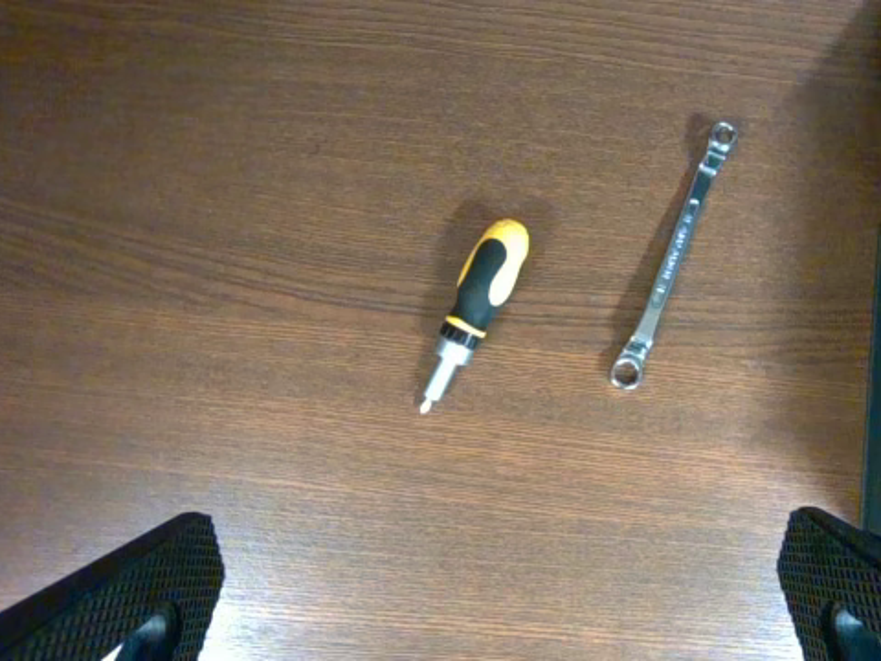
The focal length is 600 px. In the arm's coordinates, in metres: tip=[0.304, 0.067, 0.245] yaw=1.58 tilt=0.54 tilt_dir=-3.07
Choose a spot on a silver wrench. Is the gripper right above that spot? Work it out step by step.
Silver wrench: at (626, 373)
Where the gripper would land: (517, 426)
Gap right in the picture ≈ 0.063 m
Gap up in the picture ≈ 0.031 m
Picture right, in the arm's axes = (cos(yaw), sin(yaw)) = (cos(1.58), sin(1.58)) = (-0.009, 1.000)
Picture up, in the arm's axes = (-sin(yaw), cos(yaw)) = (-1.000, -0.009)
Move = gap right · picture right + gap up · picture up = 0.063 · (-0.009, 1.000) + 0.031 · (-1.000, -0.009) = (-0.032, 0.063) m
New position = tip + move = (0.304, 0.067) + (-0.032, 0.063) = (0.272, 0.130) m
Length of the move = √((-0.032)² + 0.063²) = 0.071 m
Lined up (within 0.02 m)? 0.071 ≥ 0.02, so no
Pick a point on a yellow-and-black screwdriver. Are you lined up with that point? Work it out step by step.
Yellow-and-black screwdriver: at (496, 257)
Where the gripper would land: (517, 426)
Gap right in the picture ≈ -0.012 m
Gap up in the picture ≈ 0.093 m
Picture right, in the arm's axes = (cos(yaw), sin(yaw)) = (cos(1.58), sin(1.58)) = (-0.009, 1.000)
Picture up, in the arm's axes = (-sin(yaw), cos(yaw)) = (-1.000, -0.009)
Move = gap right · picture right + gap up · picture up = -0.012 · (-0.009, 1.000) + 0.093 · (-1.000, -0.009) = (-0.093, -0.013) m
New position = tip + move = (0.304, 0.067) + (-0.093, -0.013) = (0.211, 0.054) m
Length of the move = √((-0.093)² + (-0.013)²) = 0.094 m
Lined up (within 0.02 m)? 0.094 ≥ 0.02, so no
